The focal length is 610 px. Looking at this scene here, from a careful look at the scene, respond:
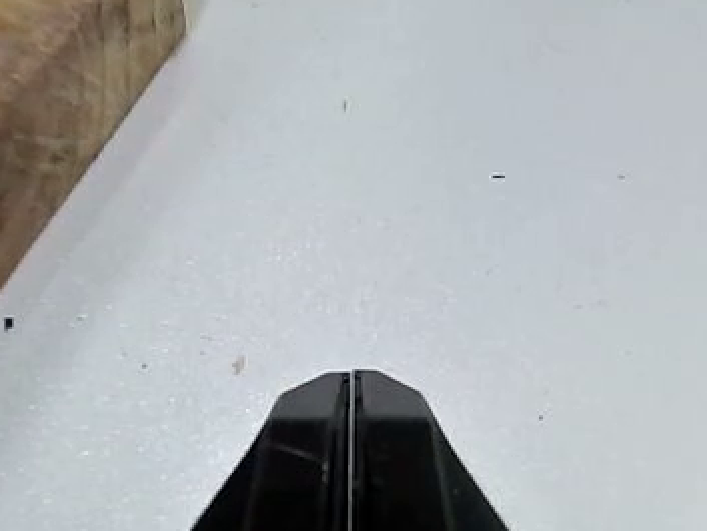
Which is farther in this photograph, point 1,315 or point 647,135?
point 647,135

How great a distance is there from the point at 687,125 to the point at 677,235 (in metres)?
0.03

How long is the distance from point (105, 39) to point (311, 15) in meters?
0.05

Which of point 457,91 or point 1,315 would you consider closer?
point 1,315

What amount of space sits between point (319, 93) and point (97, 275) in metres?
0.06

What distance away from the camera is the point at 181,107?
0.14 metres

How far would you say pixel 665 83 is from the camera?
15.1 cm

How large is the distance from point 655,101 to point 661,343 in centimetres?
6.3

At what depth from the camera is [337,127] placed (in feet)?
0.45

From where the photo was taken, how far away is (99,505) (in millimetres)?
94

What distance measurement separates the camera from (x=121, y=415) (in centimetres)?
10.2

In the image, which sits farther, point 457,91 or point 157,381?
point 457,91

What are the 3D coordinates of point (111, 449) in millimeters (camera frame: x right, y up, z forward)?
(-41, -31, 99)

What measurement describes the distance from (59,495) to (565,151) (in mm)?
121

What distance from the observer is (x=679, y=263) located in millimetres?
127

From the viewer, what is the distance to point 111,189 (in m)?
0.12

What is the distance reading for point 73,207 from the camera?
4.79 inches

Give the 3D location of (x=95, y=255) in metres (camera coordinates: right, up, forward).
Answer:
(-0.049, 0.002, 0.117)

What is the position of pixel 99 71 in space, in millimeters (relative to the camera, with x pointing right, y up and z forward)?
(-49, 37, 124)

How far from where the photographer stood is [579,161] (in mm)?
138

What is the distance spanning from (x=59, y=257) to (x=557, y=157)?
10.5cm
